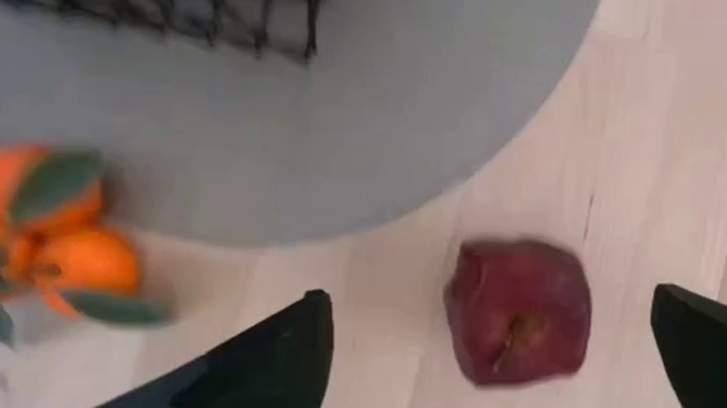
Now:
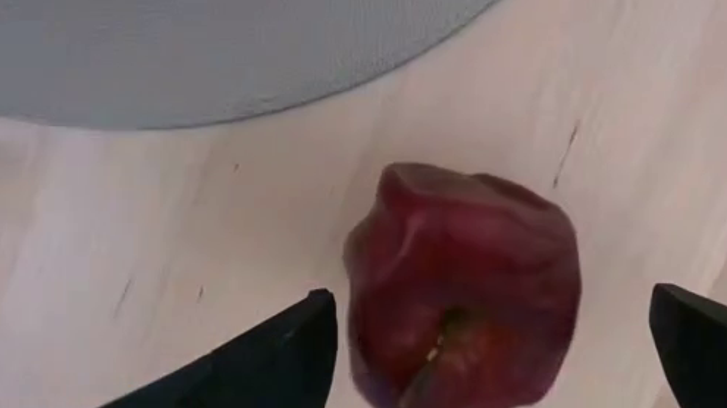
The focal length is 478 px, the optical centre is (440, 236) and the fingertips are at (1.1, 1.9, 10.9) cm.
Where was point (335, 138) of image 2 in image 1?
[431, 230]
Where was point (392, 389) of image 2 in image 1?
[487, 365]
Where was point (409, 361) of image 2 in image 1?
[494, 349]
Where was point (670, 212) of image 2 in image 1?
[671, 246]
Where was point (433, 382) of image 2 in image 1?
[510, 360]
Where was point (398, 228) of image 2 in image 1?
[477, 271]
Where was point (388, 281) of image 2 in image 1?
[476, 303]
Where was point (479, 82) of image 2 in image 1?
[520, 180]
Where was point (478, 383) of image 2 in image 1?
[536, 359]
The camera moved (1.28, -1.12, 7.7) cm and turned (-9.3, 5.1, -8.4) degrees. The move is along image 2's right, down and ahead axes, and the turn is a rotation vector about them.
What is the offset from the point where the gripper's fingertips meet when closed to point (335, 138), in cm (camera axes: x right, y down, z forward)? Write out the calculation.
Match in image 1: (431, 230)
Lens distortion: small
Corrected for the turn = (431, 230) rotated by (9.3, -5.1, 8.4) degrees = (395, 147)
Parallax in x = 395 - 335 = 60 px
Pixels from centre = 395 - 440 = -45 px
Depth = (focal length · move right - pixels from centre · move ahead) / parallax = (478 · 1.28 - (-45) · 7.7) / 60 = (611.84 - (-346.5)) / 60 = 958.34 / 60 = 16.0 cm
Right of the camera = (x - centre x) · depth / focal length = (335 - 440) · 16.0 / 478 = -3.5 cm
Down from the camera = (y - centre y) · depth / focal length = (138 - 236) · 16.0 / 478 = -3.3 cm
Offset = (right, down, depth) - fingertips = (-3.5, -3.3, 16.0) - (1.1, 1.9, 10.9) = (-4.6, -5.2, 5.1) cm
Between the fingers? no
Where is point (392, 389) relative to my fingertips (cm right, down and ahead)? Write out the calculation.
Match in image 1: (487, 365)
Lens distortion: small
Corrected for the turn = (487, 365) rotated by (9.3, -5.1, 8.4) degrees = (430, 287)
Parallax in y = 287 - 389 = -102 px
Pixels from centre = 287 - 236 = 51 px
Depth = (focal length · move down - pixels from centre · move ahead) / parallax = (478 · (-1.12) - 51 · 7.7) / (-102) = (-535.36 - 392.7) / (-102) = -928.06 / (-102) = 9.1 cm
Right of the camera = (x - centre x) · depth / focal length = (392 - 440) · 9.1 / 478 = -0.9 cm
Down from the camera = (y - centre y) · depth / focal length = (389 - 236) · 9.1 / 478 = 2.9 cm
Offset = (right, down, depth) - fingertips = (-0.9, 2.9, 9.1) - (1.1, 1.9, 10.9) = (-2.0, 1.0, -1.8) cm
Between the fingers? yes
